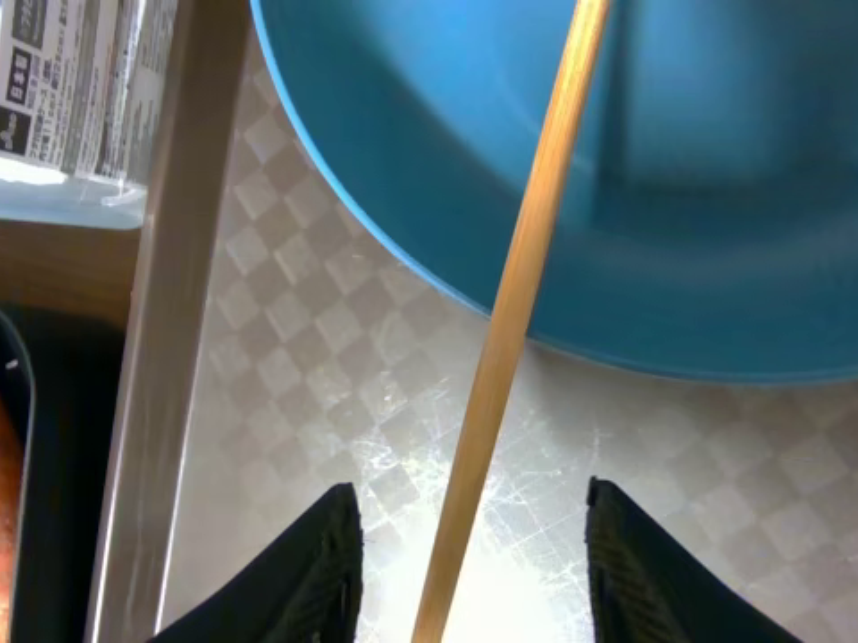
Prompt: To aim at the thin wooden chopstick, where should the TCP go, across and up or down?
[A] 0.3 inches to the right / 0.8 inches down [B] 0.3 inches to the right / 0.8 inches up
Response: [B] 0.3 inches to the right / 0.8 inches up

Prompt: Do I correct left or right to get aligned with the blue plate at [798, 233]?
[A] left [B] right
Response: [B] right

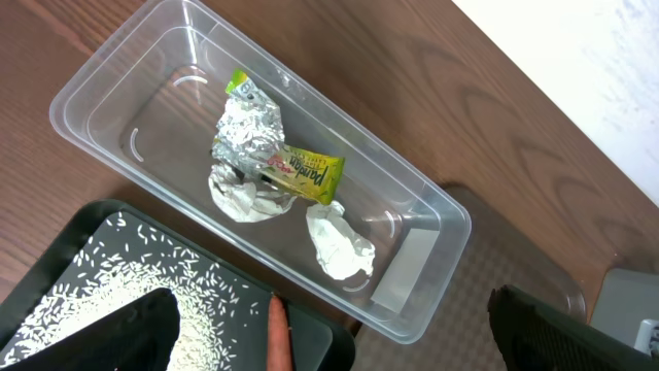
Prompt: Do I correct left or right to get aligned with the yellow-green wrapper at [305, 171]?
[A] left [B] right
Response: [A] left

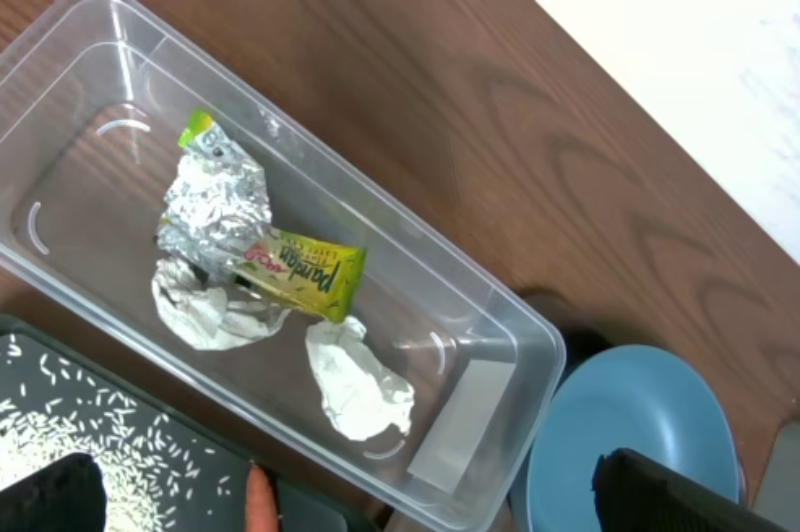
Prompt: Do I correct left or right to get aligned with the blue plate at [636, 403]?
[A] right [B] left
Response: [A] right

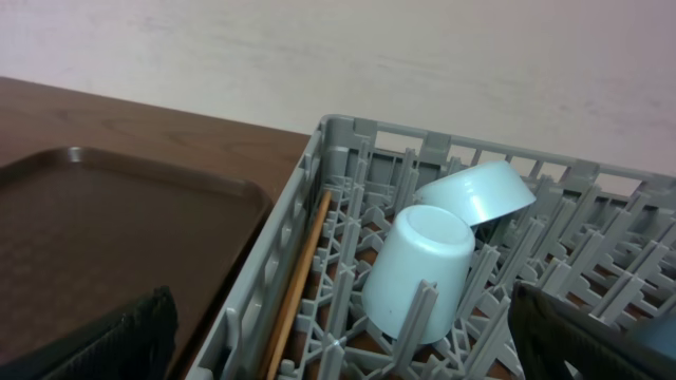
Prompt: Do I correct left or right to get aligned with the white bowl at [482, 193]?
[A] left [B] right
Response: [B] right

